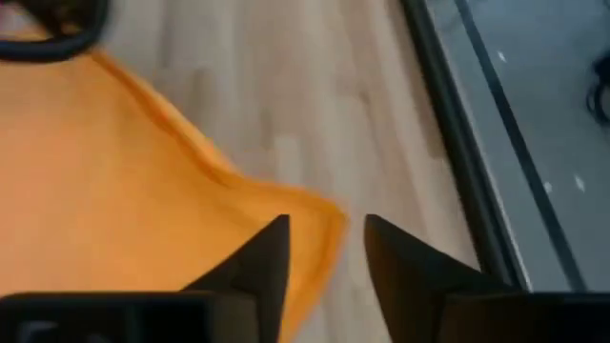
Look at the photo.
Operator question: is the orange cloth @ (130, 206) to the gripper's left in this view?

Yes

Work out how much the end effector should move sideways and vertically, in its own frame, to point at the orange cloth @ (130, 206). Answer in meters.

Shift 0.135 meters to the left and 0.044 meters down.

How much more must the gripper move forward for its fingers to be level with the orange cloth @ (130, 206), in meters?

About 0.101 meters along the axis.

